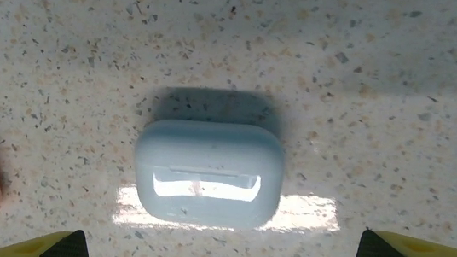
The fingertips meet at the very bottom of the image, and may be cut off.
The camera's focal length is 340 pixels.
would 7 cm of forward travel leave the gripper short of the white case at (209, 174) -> no
